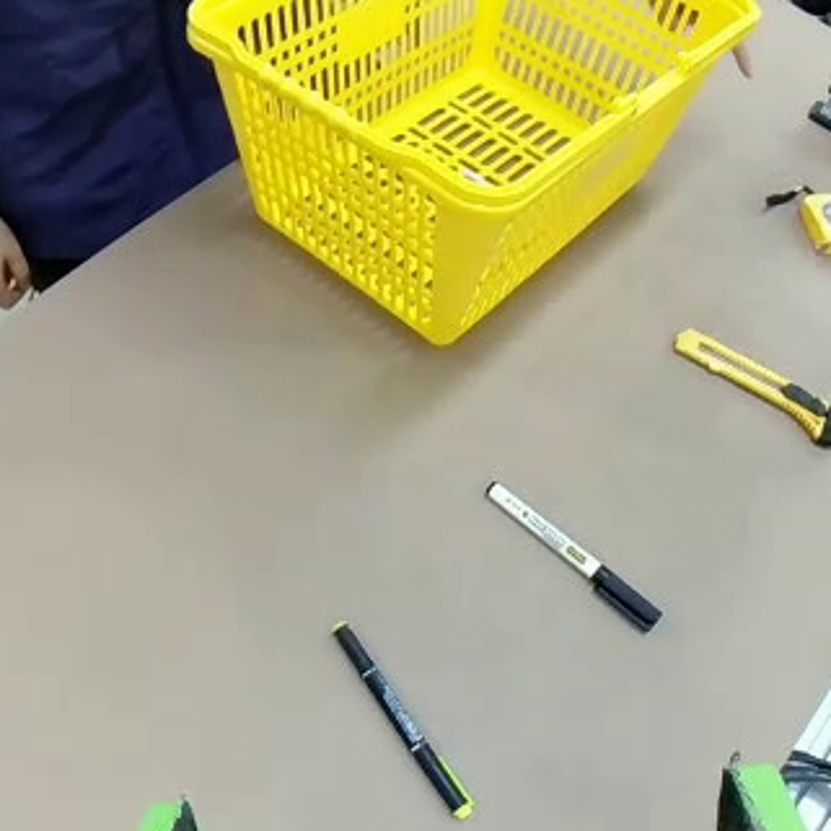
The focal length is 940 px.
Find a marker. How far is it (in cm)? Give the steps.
Pixel: (565, 547)
Edges: (489, 486), (654, 623)
Size in pixels = sqrt((654 - 489)^2 + (623 - 486)^2) = 214 px
True size: about 13.7 cm
Distance = focal length * true size / size in pixels = 940 * 13.7 / 214 = 60.2 cm
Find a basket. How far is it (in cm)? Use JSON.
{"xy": [449, 81], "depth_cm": 76.7}
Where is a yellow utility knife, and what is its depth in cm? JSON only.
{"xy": [824, 423], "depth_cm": 64.5}
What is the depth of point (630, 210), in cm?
73.6
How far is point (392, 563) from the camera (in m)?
0.577
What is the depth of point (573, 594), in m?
0.580
